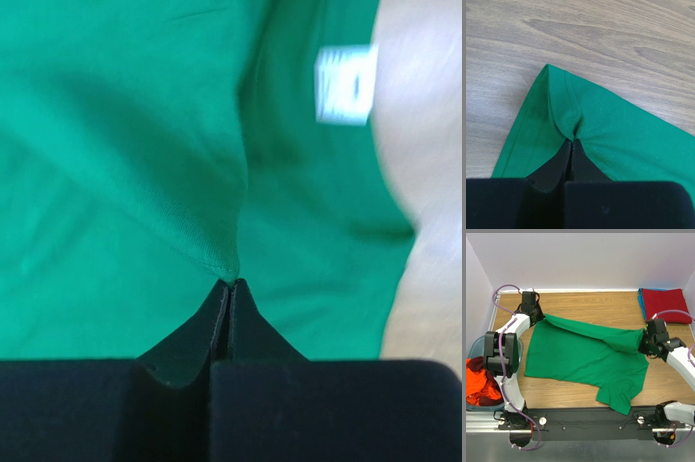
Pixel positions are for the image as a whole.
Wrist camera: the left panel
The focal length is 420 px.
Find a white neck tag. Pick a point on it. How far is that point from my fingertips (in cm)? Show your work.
Where the fingertips would meet: pixel (233, 290), depth ≈ 14.9 cm
White neck tag: pixel (344, 84), depth ≈ 22.4 cm
Ahead = object depth − fingertip depth = 22.4 − 14.9 = 7.5 cm
Right of the fingertips ≈ 5.7 cm
Down from the fingertips ≈ -10.0 cm
Distance = √(ahead² + right² + down²) = √(7.5² + 5.7² + (-10.0)²) = 13.7 cm
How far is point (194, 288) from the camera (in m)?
0.280
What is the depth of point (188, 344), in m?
0.087
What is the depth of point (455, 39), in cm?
20.9
